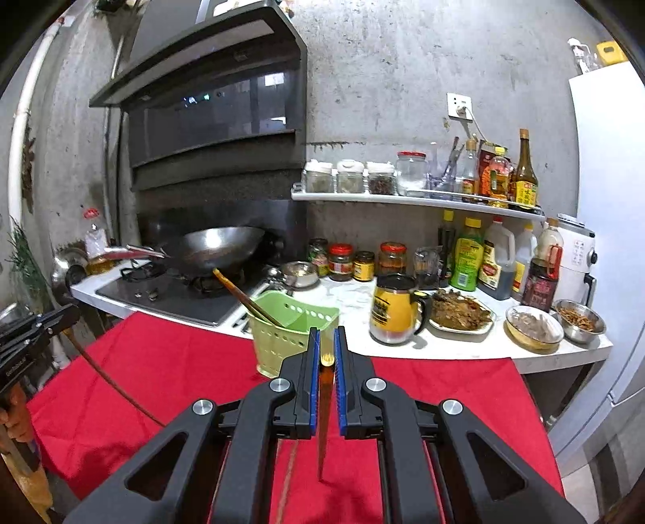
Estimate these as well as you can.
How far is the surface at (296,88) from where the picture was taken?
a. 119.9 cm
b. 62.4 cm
b.

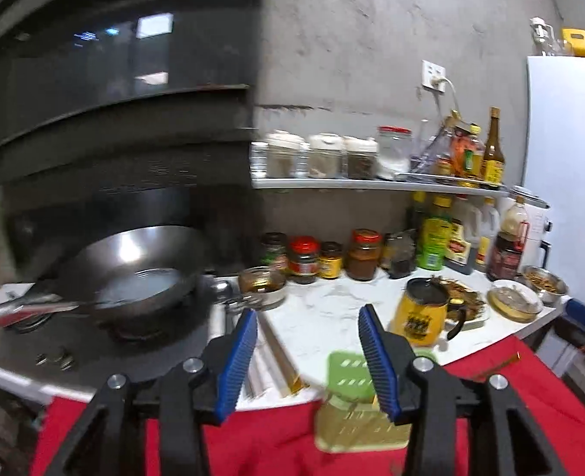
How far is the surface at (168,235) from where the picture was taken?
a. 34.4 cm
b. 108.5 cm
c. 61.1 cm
c.

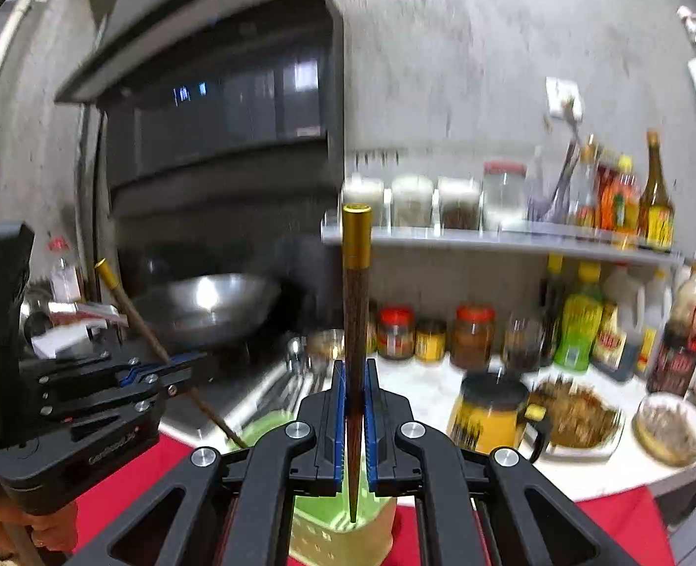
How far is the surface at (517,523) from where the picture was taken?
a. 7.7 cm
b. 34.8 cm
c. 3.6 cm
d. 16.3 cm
c.

